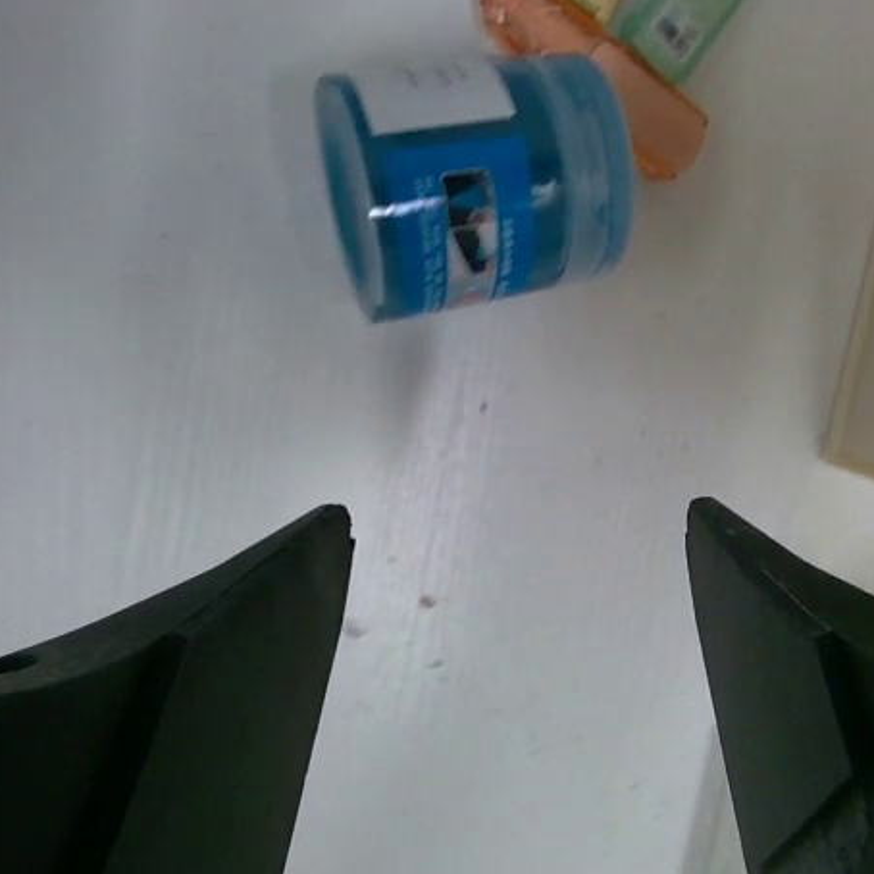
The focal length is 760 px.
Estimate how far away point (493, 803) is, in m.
0.288
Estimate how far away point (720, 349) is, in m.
0.287
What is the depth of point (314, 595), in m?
0.126
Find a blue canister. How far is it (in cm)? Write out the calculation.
Position in the image: (484, 174)
Edge pixels: (461, 60), (502, 295)
Size in pixels = √((502 - 461)² + (295 - 60)²) = 239 px
True size ≈ 5.9 cm
Depth = focal length × true size / size in pixels = 760 × 5.9 / 239 = 18.8 cm
